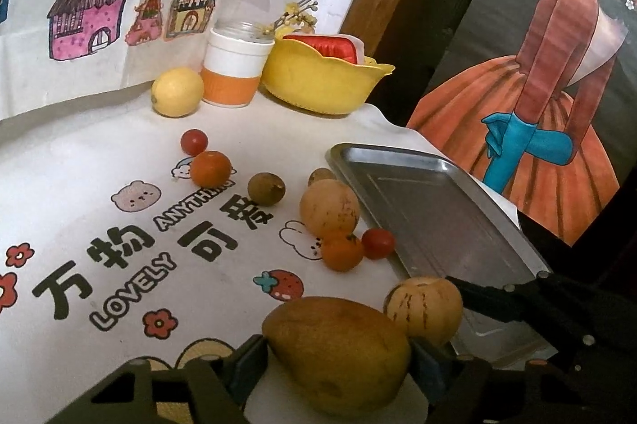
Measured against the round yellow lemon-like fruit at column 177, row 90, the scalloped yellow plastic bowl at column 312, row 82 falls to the right in the image.
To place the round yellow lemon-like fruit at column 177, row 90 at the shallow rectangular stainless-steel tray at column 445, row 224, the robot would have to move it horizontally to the right in the image.
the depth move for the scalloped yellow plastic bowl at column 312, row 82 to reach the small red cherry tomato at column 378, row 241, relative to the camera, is closer
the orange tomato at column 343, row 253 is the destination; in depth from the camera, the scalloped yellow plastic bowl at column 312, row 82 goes closer
